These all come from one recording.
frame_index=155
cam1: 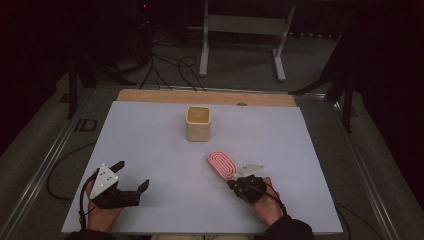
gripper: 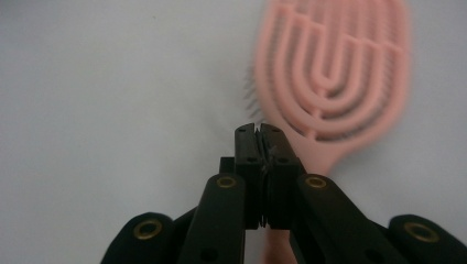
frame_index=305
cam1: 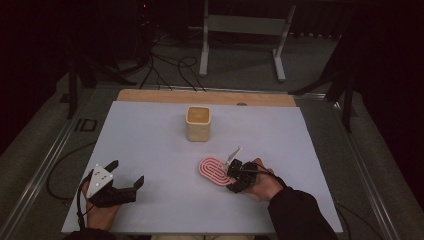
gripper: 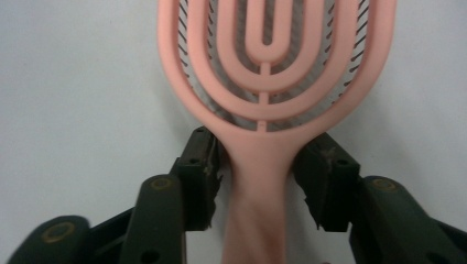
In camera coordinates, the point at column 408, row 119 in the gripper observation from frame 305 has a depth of 109 mm.
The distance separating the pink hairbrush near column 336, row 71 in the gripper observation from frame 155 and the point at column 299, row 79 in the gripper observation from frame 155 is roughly 22 mm.
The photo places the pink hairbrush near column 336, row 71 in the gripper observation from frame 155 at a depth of 128 mm.
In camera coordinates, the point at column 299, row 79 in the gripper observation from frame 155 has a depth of 124 mm.
